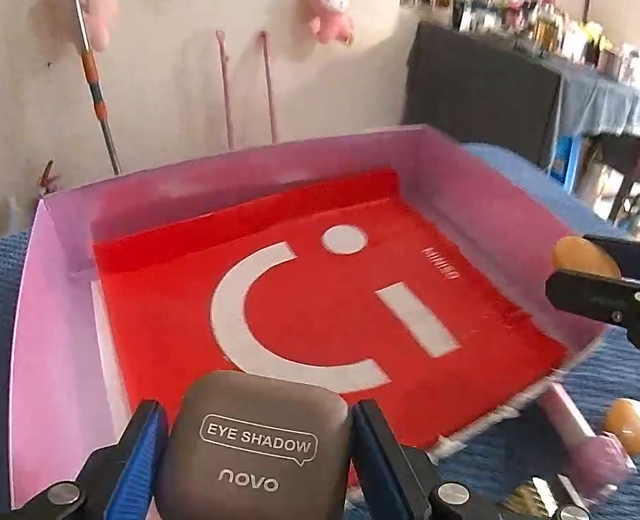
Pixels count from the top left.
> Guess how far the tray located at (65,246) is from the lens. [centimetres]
26.6 centimeters.
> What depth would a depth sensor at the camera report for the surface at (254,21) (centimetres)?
121.8 centimeters.
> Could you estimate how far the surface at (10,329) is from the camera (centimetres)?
23.4 centimeters.
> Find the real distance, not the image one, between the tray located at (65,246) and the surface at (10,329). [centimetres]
7.1 centimeters.
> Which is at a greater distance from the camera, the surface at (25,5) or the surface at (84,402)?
The surface at (25,5).
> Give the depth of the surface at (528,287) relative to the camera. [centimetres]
29.4 centimeters.
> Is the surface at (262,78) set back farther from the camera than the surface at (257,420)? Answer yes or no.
Yes.
